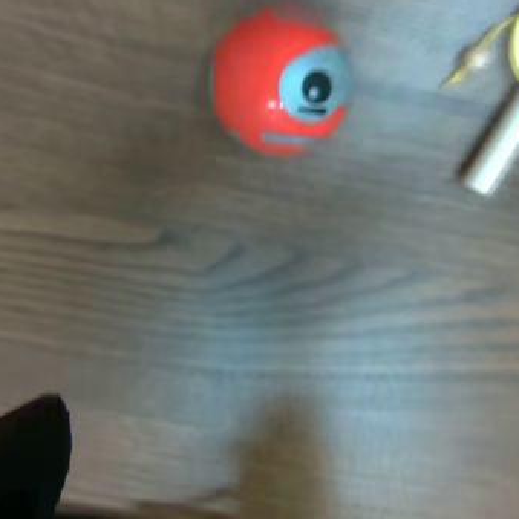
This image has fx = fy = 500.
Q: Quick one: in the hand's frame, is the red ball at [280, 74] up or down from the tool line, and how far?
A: up 2 inches
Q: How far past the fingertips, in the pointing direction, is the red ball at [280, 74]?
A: approx. 5 inches
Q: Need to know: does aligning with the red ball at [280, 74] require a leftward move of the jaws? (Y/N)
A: Y
